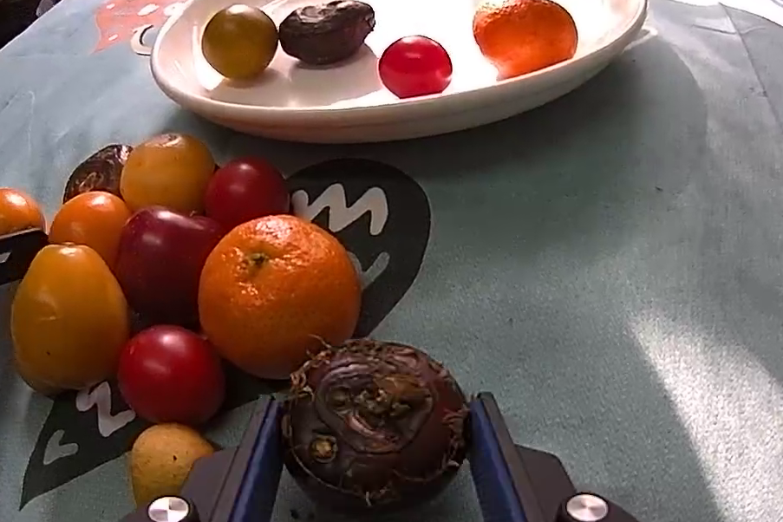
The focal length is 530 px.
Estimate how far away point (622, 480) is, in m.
0.11
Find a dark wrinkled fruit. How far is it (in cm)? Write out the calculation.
Pixel: (375, 414)
Endpoints: (283, 420), (463, 432)
Size in pixels = sqrt((463 - 283)^2 + (432 - 420)^2) = 180 px
Real size ≈ 3.8 cm
Depth = focal length * real size / size in pixels = 530 * 3.8 / 180 = 11.2 cm
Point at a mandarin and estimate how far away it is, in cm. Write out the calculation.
Pixel: (278, 284)
Endpoints: (206, 336), (344, 249)
Size in pixels = sqrt((344 - 206)^2 + (336 - 249)^2) = 163 px
Real size ≈ 4.4 cm
Depth = focal length * real size / size in pixels = 530 * 4.4 / 163 = 14.3 cm
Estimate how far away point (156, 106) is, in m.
0.27
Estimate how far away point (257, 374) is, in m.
0.14
